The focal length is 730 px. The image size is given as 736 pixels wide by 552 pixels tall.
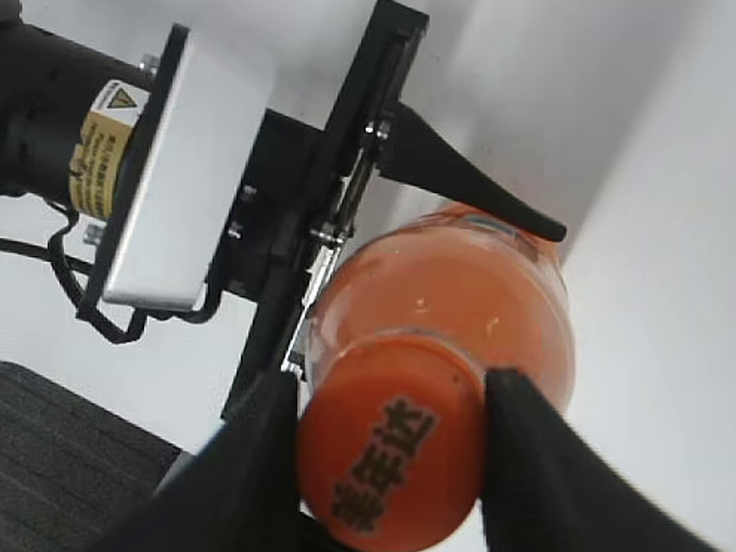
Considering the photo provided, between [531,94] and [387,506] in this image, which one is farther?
[531,94]

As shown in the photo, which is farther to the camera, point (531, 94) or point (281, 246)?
point (531, 94)

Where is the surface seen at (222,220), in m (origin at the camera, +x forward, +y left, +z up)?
(0.179, 0.035, 0.013)

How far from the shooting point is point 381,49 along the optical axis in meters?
0.25

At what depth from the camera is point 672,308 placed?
32.1 centimetres

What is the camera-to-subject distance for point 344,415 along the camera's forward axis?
4.08 inches

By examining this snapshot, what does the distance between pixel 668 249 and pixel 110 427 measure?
114.5 cm

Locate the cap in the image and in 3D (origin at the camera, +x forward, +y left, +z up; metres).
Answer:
(385, 463), at (0.103, -0.003, -0.026)

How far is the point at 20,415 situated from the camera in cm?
131.3

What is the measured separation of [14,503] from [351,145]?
1341 mm

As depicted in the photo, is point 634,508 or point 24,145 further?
point 24,145

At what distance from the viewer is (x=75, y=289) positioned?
317 mm

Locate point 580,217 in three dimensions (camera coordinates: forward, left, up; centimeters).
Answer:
(32.8, -9.7, 2.6)

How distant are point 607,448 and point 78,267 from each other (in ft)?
0.84

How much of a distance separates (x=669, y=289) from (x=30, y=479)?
1.29 metres

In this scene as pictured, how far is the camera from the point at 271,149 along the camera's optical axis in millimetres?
233

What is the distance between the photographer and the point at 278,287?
24.6cm

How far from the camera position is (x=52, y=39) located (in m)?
0.25
